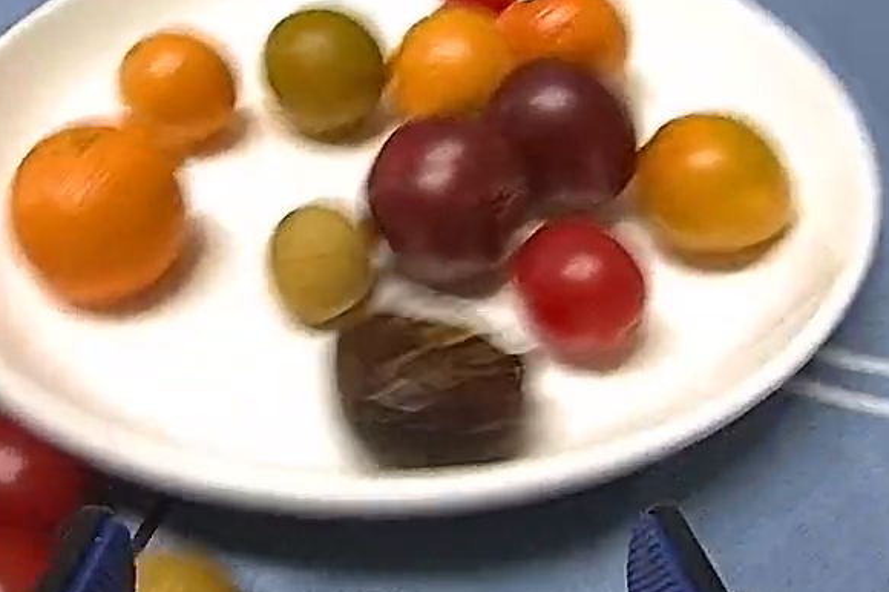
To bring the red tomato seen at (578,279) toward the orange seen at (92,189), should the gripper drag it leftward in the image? yes
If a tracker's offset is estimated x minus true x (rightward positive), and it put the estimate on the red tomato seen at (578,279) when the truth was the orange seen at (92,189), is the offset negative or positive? positive
